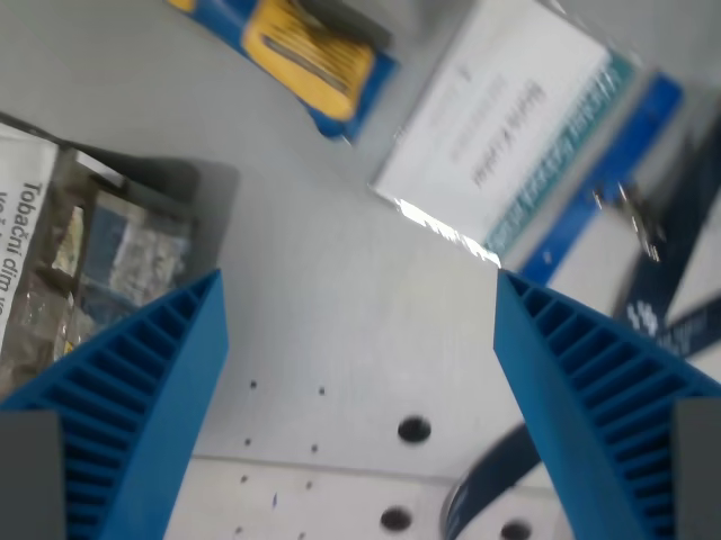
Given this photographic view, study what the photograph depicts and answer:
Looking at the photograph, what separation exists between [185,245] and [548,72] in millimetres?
172

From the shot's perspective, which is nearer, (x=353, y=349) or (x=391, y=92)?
(x=391, y=92)

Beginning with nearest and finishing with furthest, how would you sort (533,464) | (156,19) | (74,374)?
(74,374) < (156,19) < (533,464)

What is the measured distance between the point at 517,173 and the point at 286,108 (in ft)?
0.354

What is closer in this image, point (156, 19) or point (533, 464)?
point (156, 19)

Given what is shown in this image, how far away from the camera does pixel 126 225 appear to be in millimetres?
291

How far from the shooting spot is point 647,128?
0.996 feet

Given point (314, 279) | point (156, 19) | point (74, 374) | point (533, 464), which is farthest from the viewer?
point (533, 464)

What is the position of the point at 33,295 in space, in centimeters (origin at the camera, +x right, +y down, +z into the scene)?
(-15.6, 0.9, 32.5)

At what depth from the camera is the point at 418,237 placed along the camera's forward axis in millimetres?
323

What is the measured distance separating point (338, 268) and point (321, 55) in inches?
4.14

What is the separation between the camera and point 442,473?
37.9 centimetres

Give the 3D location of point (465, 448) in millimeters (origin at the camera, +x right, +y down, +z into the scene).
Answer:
(55, 93, 372)

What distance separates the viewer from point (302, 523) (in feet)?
1.282

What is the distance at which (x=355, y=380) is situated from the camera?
354 mm

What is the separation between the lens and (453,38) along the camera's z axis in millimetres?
288

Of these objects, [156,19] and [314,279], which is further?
[314,279]

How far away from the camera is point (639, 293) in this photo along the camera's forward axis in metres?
0.332

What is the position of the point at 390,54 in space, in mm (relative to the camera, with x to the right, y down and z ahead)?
(11, -95, 290)

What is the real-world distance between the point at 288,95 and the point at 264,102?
0.011 meters

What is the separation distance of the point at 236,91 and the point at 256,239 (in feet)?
0.223

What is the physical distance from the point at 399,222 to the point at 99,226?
13.3 centimetres

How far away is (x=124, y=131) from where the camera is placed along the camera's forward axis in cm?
30.2
